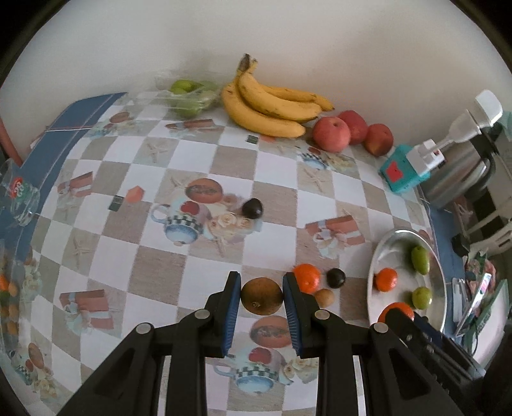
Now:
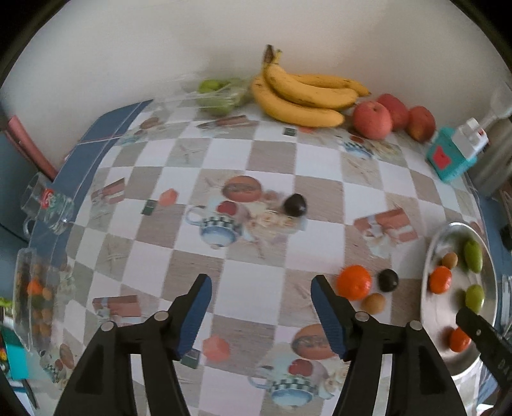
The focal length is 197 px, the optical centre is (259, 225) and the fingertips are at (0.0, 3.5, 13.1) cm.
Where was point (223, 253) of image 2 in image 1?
[185, 250]
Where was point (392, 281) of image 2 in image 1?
[340, 278]
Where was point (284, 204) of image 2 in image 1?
[242, 207]
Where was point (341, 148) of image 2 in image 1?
[299, 158]
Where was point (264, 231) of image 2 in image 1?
[223, 231]
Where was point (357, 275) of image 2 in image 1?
[308, 272]
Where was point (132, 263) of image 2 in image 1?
[99, 257]
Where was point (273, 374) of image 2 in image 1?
[236, 362]
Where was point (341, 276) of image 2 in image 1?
[293, 273]
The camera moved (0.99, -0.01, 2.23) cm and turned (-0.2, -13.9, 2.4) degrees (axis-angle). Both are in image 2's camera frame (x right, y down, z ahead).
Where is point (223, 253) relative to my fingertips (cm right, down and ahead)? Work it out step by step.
Same point in image 1: (185, 250)
Lens distortion: too large to triangulate
Estimated depth ~ 21.8 cm
Right of the camera = (x - centre x) * depth / focal length = (223 - 259) * 21.8 / 197 = -4.0 cm
Down from the camera = (y - centre y) * depth / focal length = (253 - 225) * 21.8 / 197 = 3.1 cm
Offset = (right, down, depth) - fingertips = (-4.0, 3.1, 21.8) - (0.0, 3.5, 13.1) = (-4.0, -0.4, 8.7) cm
Between the fingers? no
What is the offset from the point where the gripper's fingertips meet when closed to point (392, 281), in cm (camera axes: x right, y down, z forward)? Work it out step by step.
Same point in image 1: (340, 278)
Lens distortion: too large to triangulate
Estimated depth ~ 17.2 cm
Right of the camera ~ 14.5 cm
Down from the camera ~ 6.1 cm
Offset = (right, down, depth) - fingertips = (14.5, 6.1, 17.2) - (0.0, 3.5, 13.1) = (14.5, 2.6, 4.1) cm
Between the fingers? no
